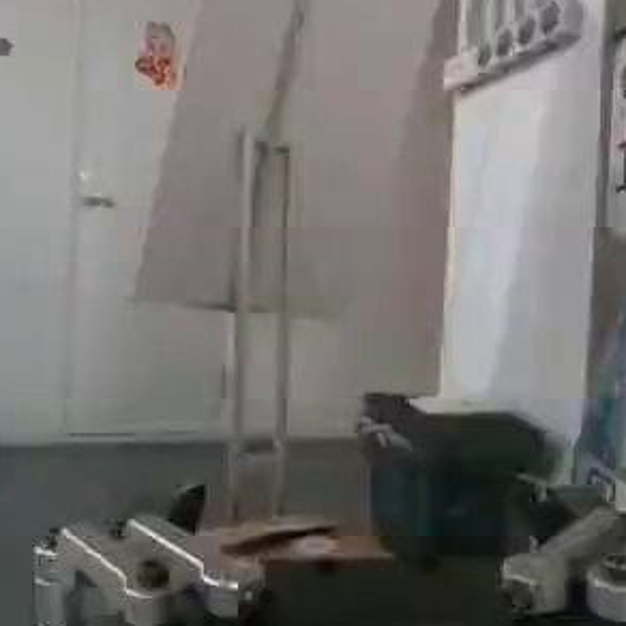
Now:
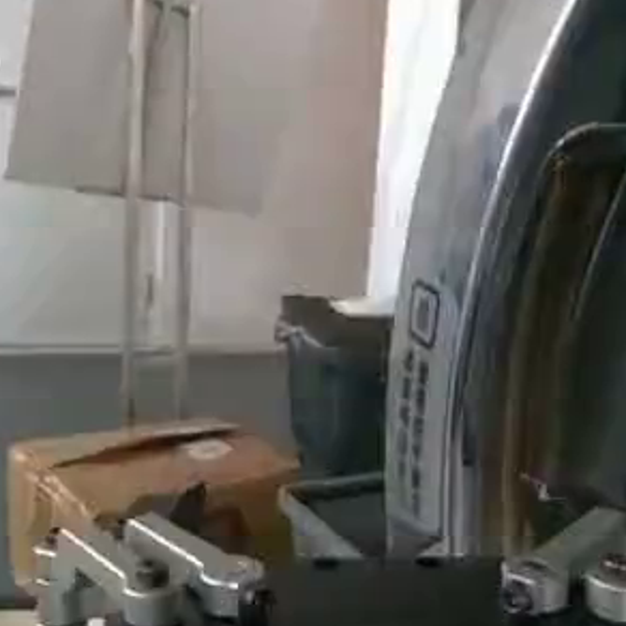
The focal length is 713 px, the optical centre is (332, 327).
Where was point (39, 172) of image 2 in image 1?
[160, 294]
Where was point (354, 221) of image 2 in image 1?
[417, 312]
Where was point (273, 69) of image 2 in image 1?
[360, 194]
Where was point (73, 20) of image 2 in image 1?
[195, 165]
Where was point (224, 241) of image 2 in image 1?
[294, 333]
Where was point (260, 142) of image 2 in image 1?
[348, 258]
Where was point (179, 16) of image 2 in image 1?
[280, 156]
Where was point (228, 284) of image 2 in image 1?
[298, 374]
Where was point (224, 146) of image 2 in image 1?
[317, 263]
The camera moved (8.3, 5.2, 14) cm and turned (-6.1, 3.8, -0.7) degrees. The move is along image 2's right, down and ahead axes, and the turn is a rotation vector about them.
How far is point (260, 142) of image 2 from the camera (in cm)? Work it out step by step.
Match in image 1: (348, 258)
Lens distortion: small
With the camera's turn undone = (348, 258) rotated by (6.1, -3.8, 0.7) degrees = (302, 180)
Disparity in x = 302 − 260 = 42 px
Pixels from centre = 302 − 332 = -30 px
Depth = (focal length × move right − pixels from centre × move ahead) ÷ disparity = (713 × 8.3 − (-30) × 14) ÷ 42 = (5917.9 − (-420)) ÷ 42 = 6337.9 ÷ 42 = 150.9 cm
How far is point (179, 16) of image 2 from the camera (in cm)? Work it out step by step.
Match in image 1: (280, 156)
Lens distortion: small
With the camera's turn undone = (280, 156) rotated by (6.1, -3.8, 0.7) degrees = (232, 71)
Disparity in y = 71 − 16 = 55 px
Pixels from centre = 71 − 327 = -256 px
Depth = (focal length × move down − pixels from centre × move ahead) ÷ disparity = (713 × 5.2 − (-256) × 14) ÷ 55 = (3707.6 − (-3584)) ÷ 55 = 7291.6 ÷ 55 = 132.6 cm
